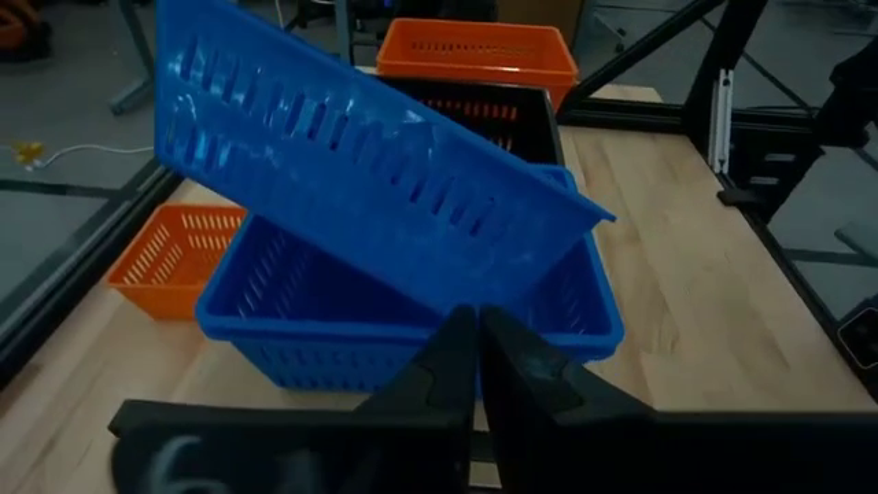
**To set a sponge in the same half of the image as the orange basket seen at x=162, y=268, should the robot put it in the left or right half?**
left

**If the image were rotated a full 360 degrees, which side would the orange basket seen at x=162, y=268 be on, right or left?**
left

